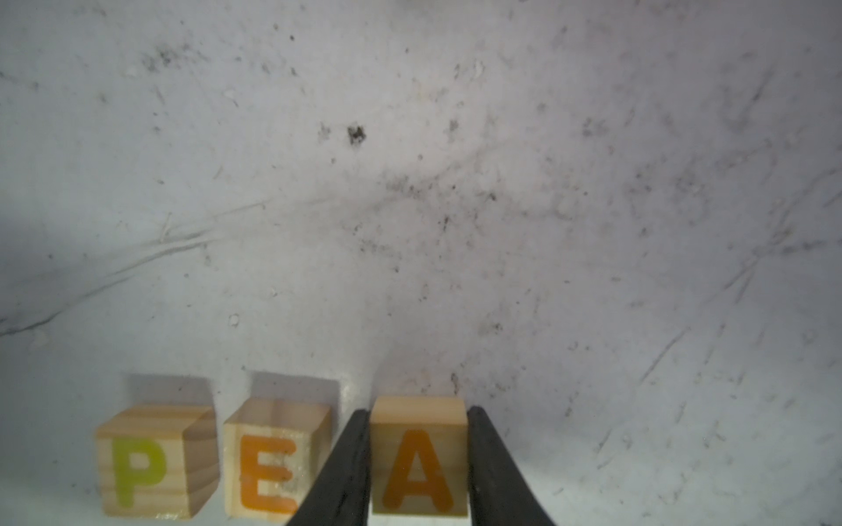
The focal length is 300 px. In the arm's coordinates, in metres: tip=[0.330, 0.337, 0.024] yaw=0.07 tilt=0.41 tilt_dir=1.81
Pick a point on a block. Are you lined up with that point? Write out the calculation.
Block: at (419, 426)
Where the gripper would land: (417, 425)
Error right in the image ≈ 0.001 m
Error up in the image ≈ 0.005 m
Image right, in the arm's axes = (cos(yaw), sin(yaw)) = (cos(0.07), sin(0.07)) = (0.998, 0.070)
Image up, in the arm's axes = (-sin(yaw), cos(yaw)) = (-0.070, 0.998)
Move = error right × image right + error up × image up = 0.001 × (0.998, 0.070) + 0.005 × (-0.070, 0.998) = (0.001, 0.005) m
Goal = tip + move = (0.330, 0.337) + (0.001, 0.005) = (0.331, 0.342) m
Length of the move = √(0.001² + 0.005²) = 0.005 m
Lined up (within 0.02 m)? 0.005 < 0.02, so yes
